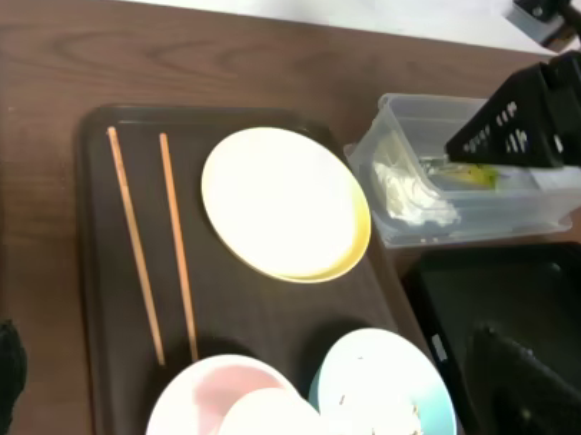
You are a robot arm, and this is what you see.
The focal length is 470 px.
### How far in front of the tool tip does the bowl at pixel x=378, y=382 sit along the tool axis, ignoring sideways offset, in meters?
About 0.213 meters

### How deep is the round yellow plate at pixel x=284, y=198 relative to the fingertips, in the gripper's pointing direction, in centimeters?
About 36.5 centimeters

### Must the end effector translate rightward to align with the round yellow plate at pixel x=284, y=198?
Yep

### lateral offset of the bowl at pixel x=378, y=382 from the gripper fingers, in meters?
0.119 meters to the right

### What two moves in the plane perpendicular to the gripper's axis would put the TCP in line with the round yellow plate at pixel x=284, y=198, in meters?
0.046 meters to the right; 0.160 meters down

